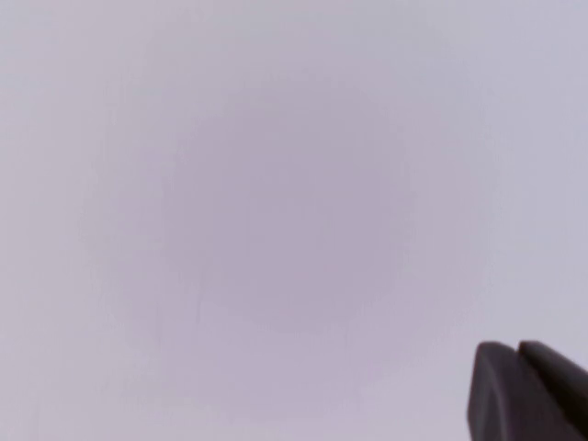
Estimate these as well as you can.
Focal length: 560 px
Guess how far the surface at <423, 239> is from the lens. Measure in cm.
55.1 centimetres
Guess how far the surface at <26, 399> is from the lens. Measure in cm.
59.2 centimetres
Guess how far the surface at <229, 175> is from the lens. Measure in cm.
55.8 centimetres
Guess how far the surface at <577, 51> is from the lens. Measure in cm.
51.8 centimetres
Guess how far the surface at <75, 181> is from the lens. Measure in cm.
56.9 centimetres
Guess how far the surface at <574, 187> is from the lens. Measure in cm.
53.6 centimetres
